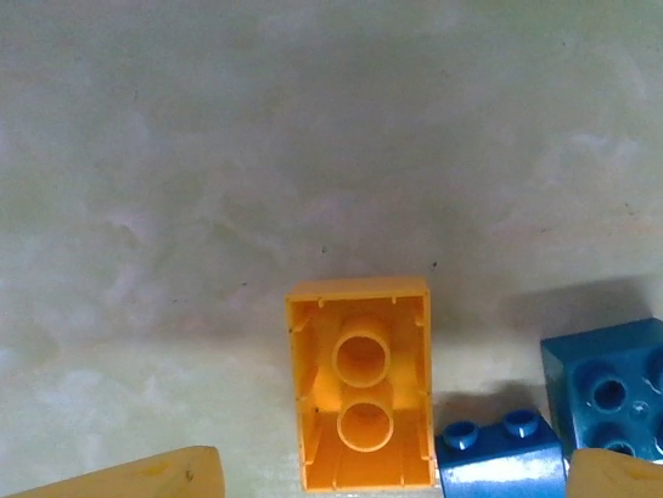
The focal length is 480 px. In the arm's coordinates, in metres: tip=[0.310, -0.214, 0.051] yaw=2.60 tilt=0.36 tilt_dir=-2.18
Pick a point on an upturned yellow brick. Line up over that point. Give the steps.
Upturned yellow brick: at (361, 384)
Where the gripper would land: (391, 403)
Gap right in the picture ≈ -0.006 m
Gap up in the picture ≈ 0.007 m
Picture right, in the arm's axes = (cos(yaw), sin(yaw)) = (cos(2.60), sin(2.60)) = (-0.857, 0.516)
Picture up, in the arm's axes = (-sin(yaw), cos(yaw)) = (-0.516, -0.857)
Move = gap right · picture right + gap up · picture up = -0.006 · (-0.857, 0.516) + 0.007 · (-0.516, -0.857) = (0.002, -0.009) m
Target = tip + move = (0.310, -0.214) + (0.002, -0.009) = (0.312, -0.223) m
Length of the move = √(0.002² + (-0.009)²) = 0.009 m
Lined up to begin with (within 0.02 m)? 0.009 < 0.02, so yes
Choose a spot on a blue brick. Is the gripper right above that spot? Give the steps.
Blue brick: at (504, 487)
Where the gripper would land: (391, 403)
Gap right in the picture ≈ 0.029 m
Gap up in the picture ≈ -0.022 m
Picture right, in the arm's axes = (cos(yaw), sin(yaw)) = (cos(2.60), sin(2.60)) = (-0.857, 0.516)
Picture up, in the arm's axes = (-sin(yaw), cos(yaw)) = (-0.516, -0.857)
Move = gap right · picture right + gap up · picture up = 0.029 · (-0.857, 0.516) + (-0.022) · (-0.516, -0.857) = (-0.014, 0.034) m
Target = tip + move = (0.310, -0.214) + (-0.014, 0.034) = (0.296, -0.180) m
Length of the move = √((-0.014)² + 0.034²) = 0.037 m
Lined up (within 0.02 m)? 0.037 ≥ 0.02, so no
